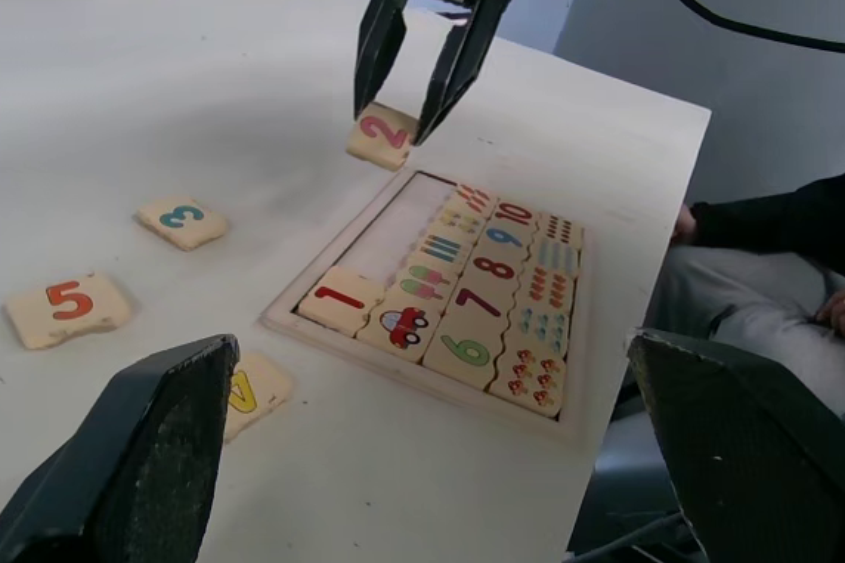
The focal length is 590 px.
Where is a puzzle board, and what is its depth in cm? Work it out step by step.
Pixel: (454, 290)
Edge pixels: (333, 241), (583, 338)
Size in the image = sqrt((583 - 333)^2 + (338 - 241)^2) = 268 px
True size ≈ 12.9 cm
Distance from the camera = focal length * true size / size in the image = 590 * 12.9 / 268 = 28.4 cm
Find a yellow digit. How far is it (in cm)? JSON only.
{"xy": [243, 395], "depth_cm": 19.6}
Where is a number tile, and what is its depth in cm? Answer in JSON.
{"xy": [180, 220], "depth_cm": 27.6}
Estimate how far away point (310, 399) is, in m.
0.207
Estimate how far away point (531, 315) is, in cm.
27.4
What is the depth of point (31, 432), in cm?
17.1
